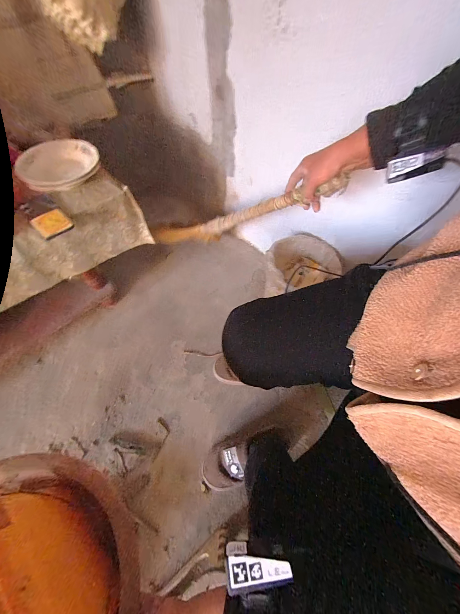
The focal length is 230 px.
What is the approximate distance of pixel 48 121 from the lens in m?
0.95

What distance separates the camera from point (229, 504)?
0.66 metres

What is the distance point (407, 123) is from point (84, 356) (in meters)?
1.11

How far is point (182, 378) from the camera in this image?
844 mm

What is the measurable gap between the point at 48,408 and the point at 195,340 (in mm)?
567

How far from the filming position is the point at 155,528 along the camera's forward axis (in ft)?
2.10

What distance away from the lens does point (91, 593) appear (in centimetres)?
28.3

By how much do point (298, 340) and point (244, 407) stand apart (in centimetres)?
44.3

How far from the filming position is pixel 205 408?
0.79 m

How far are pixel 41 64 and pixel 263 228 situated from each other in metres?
1.04

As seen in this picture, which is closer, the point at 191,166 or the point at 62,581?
the point at 62,581

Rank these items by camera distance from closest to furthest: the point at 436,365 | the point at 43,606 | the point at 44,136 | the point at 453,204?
the point at 436,365, the point at 43,606, the point at 453,204, the point at 44,136

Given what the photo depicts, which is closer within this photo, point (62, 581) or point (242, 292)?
point (62, 581)

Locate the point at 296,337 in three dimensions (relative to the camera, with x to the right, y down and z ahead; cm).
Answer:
(13.2, 6.1, 46.1)

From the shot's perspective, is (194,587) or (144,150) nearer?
(194,587)

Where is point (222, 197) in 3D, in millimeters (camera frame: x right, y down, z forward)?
(-39, -558, 1173)

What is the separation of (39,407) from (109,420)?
280mm

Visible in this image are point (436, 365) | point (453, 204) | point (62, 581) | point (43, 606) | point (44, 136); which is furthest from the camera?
point (44, 136)

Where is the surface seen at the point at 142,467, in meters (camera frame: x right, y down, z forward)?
(-0.268, 0.489, 0.706)

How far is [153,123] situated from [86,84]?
0.28 metres

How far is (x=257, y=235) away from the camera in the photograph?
3.582 feet

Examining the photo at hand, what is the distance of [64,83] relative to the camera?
3.061 feet

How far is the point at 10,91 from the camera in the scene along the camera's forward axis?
844mm
